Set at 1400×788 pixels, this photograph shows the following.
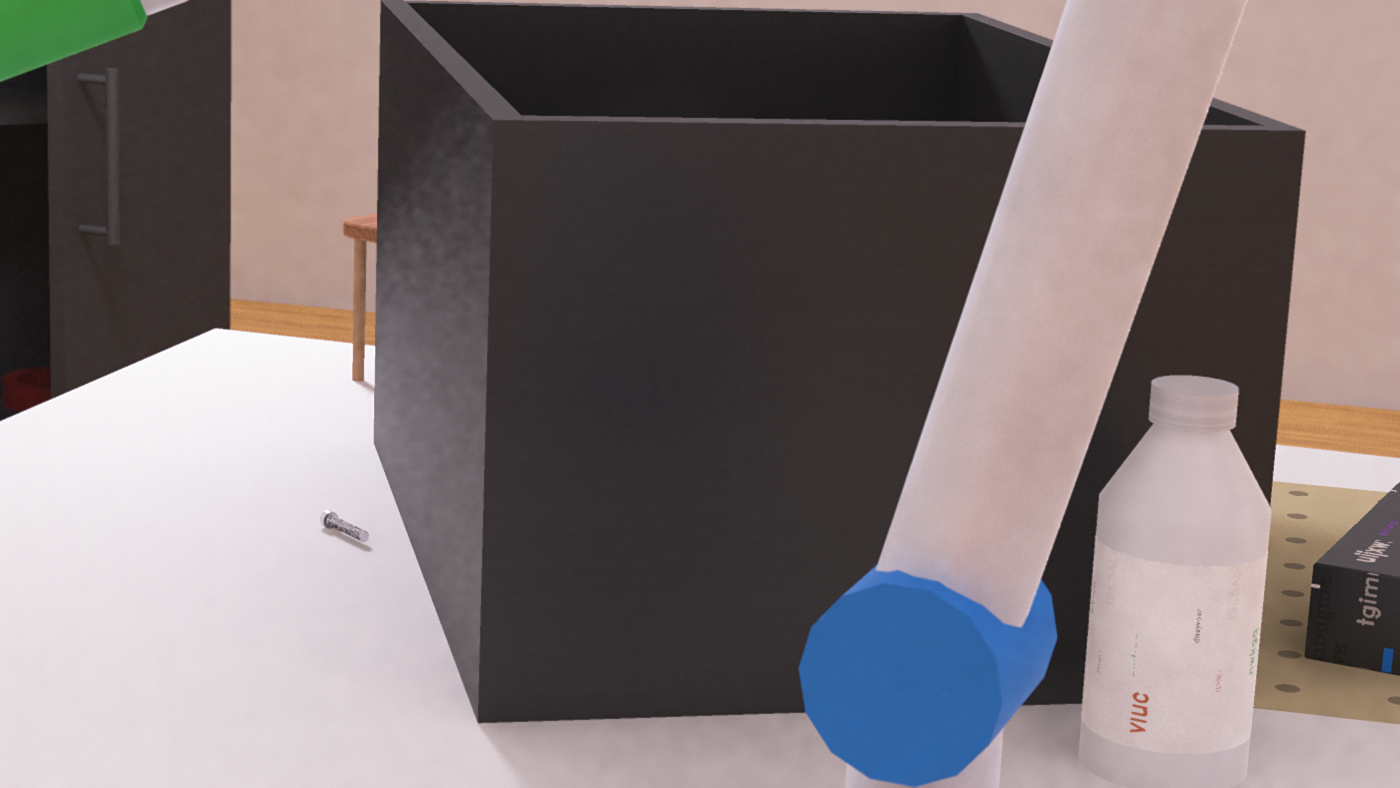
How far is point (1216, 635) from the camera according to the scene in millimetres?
958

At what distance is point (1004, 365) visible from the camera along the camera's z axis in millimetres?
731

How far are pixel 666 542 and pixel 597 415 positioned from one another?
2.16 inches

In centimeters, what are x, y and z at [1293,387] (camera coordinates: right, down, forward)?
(93.8, -1.0, 439.3)

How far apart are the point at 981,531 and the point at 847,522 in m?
0.276

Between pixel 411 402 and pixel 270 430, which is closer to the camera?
pixel 411 402

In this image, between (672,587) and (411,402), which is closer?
(672,587)

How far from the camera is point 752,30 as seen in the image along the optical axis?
136.5 cm

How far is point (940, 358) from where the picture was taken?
1011 mm

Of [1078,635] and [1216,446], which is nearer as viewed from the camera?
[1216,446]

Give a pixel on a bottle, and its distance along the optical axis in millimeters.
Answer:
(1176,599), 954 millimeters

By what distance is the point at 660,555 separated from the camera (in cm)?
100.6

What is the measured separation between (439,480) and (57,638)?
0.529 feet

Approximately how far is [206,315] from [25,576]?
4.852ft

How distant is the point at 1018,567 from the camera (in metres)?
0.750

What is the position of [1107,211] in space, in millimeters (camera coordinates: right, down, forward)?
(105, -47, 715)

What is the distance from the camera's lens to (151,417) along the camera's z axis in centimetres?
141.8

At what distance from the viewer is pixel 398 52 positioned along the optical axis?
1.257m
